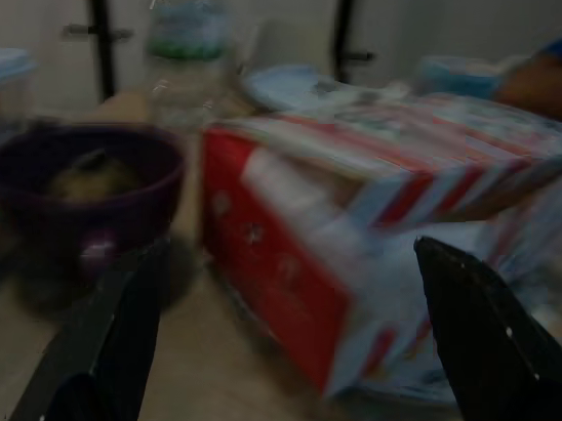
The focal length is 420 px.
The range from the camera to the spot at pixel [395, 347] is 18.5 cm.
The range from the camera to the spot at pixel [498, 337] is 7.3 cm.
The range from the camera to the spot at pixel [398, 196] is 16.9 cm.
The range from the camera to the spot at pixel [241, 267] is 22.9 cm.
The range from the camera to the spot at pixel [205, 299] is 25.8 cm.
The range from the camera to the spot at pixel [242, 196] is 20.9 cm.
